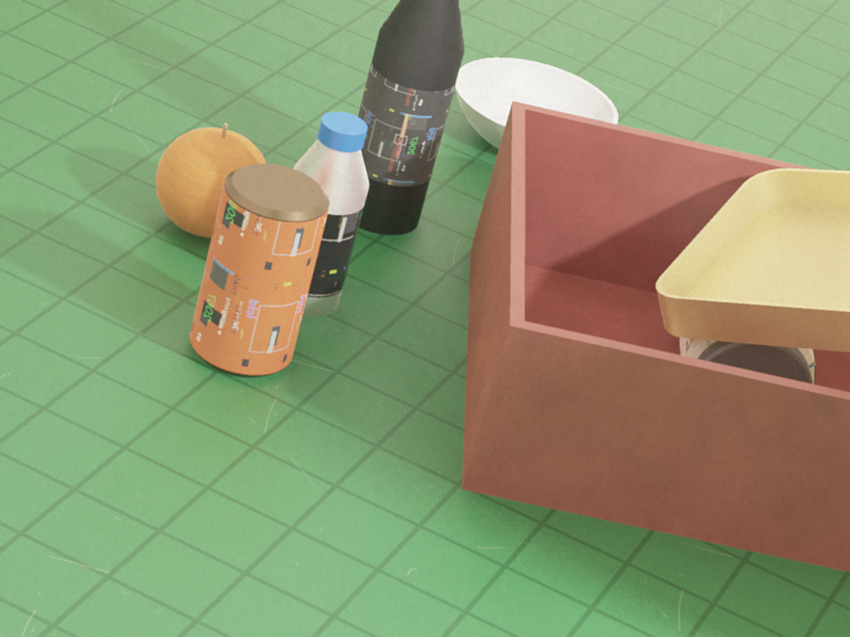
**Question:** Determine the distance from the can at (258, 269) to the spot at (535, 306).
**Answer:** approx 0.9 ft

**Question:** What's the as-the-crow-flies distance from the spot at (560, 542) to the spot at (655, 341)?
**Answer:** ~0.9 ft

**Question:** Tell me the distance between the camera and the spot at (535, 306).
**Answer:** The camera is 6.2 ft from the spot at (535, 306).

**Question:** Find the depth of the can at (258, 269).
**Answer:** Its depth is about 5.6 ft.

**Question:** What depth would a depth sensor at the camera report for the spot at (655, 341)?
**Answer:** Depth: 6.2 ft.

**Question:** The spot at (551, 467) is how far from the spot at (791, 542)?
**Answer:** They're about 0.5 ft apart.

